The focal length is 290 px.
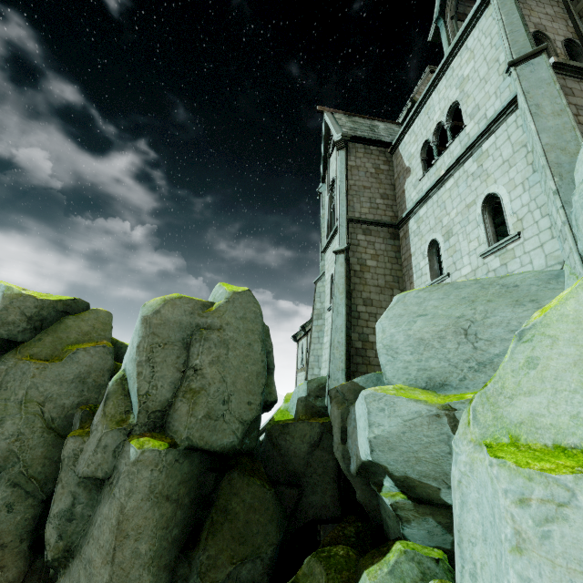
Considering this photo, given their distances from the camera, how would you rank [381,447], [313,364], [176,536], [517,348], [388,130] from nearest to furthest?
[517,348] → [381,447] → [176,536] → [313,364] → [388,130]

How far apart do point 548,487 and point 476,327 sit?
611 cm

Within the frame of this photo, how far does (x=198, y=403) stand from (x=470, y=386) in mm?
6800

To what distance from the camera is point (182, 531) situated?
24.1 ft

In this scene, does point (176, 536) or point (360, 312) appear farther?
point (360, 312)

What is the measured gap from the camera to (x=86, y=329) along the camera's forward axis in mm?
10336

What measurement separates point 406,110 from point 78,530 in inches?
1040

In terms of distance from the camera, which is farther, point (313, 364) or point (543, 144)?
point (313, 364)

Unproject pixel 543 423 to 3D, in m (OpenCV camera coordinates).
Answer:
(1.86, 0.97, 2.15)

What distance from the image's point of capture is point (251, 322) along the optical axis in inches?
406

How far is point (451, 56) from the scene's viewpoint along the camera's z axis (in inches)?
493

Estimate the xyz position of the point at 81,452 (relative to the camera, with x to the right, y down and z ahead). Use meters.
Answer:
(-5.32, 4.07, 7.38)

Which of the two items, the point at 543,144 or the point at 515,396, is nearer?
the point at 515,396

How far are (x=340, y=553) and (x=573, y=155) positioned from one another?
10907 millimetres

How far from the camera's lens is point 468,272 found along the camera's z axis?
10.4 meters

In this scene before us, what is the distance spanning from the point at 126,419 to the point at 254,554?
15.6 ft

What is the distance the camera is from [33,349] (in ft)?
28.9

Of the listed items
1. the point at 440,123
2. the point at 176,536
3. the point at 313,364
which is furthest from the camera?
the point at 313,364

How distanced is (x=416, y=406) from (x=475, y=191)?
27.5 feet

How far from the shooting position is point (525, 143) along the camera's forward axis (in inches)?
341

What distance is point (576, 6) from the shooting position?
10648 millimetres

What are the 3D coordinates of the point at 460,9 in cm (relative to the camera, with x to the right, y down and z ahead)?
(831, -1387, 1434)

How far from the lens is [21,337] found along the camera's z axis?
8.70m
